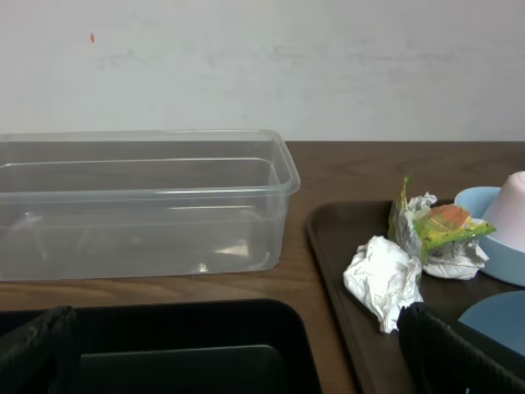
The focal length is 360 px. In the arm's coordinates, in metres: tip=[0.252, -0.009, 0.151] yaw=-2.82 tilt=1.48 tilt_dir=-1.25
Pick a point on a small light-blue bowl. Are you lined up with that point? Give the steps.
Small light-blue bowl: pixel (521, 268)
Going straight down, the gripper lands: below the picture
Gap right in the picture ~ 0.247 m
Gap up in the picture ~ 0.163 m
Picture right, in the arm's axes = (cos(yaw), sin(yaw)) = (cos(-2.82), sin(-2.82)) = (-0.949, -0.316)
Picture up, in the arm's axes = (-sin(yaw), cos(yaw)) = (0.316, -0.949)
Move = gap right * picture right + gap up * picture up = 0.247 * (-0.949, -0.316) + 0.163 * (0.316, -0.949) = (-0.183, -0.233) m
Target = tip + move = (0.252, -0.009) + (-0.183, -0.233) = (0.069, -0.242) m
Distance to move = sqrt((-0.183)**2 + (-0.233)**2) = 0.296 m
Lined up (within 0.02 m)? 0.296 >= 0.02, so no
